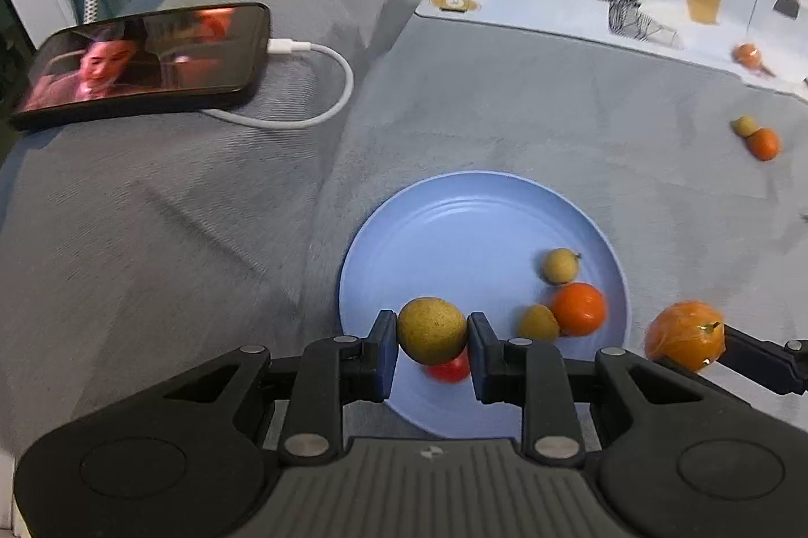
Is the pixel column number of the orange at (578,307) higher than that of the image's centre column?
Answer: yes
In standard image coordinates, is the x value of the orange at (578,307) less than half the image width?
Answer: no
